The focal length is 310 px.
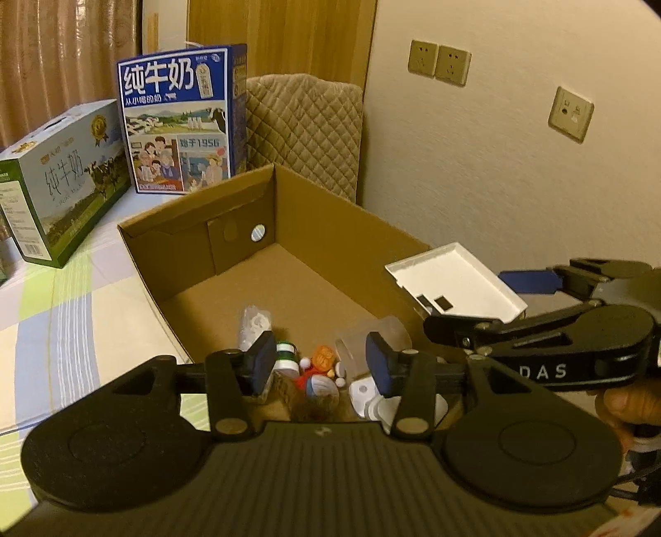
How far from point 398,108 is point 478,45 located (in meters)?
0.292

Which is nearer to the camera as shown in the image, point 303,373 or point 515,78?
point 303,373

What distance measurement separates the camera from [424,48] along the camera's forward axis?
1.945ft

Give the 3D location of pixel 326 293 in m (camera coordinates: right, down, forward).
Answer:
(0.004, 0.040, 0.398)

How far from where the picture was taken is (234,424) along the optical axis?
0.198 ft

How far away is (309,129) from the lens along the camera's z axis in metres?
0.693

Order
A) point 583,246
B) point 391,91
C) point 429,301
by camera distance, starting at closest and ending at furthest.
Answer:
point 429,301 → point 583,246 → point 391,91

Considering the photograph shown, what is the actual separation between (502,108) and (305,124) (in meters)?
0.454

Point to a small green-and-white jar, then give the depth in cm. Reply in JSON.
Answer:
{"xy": [286, 357], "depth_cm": 28.4}

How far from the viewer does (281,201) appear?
40.7cm

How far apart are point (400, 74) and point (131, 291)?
77.8 centimetres

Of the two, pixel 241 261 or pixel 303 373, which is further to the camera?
pixel 241 261

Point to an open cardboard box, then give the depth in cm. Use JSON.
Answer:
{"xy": [198, 215], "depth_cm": 33.2}

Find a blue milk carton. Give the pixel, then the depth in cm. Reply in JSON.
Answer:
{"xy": [182, 120], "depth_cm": 44.9}

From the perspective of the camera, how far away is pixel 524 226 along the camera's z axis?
585 mm

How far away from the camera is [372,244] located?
0.324m

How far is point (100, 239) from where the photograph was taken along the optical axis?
435 millimetres

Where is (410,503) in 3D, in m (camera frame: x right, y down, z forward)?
(0.015, 0.040, 0.039)

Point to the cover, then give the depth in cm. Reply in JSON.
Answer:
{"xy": [455, 281], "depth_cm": 22.3}

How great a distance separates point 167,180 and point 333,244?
1.226 feet

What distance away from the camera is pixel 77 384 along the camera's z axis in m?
0.251

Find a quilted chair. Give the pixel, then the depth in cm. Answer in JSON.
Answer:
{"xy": [306, 128], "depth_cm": 68.7}

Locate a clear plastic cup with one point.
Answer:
(355, 345)
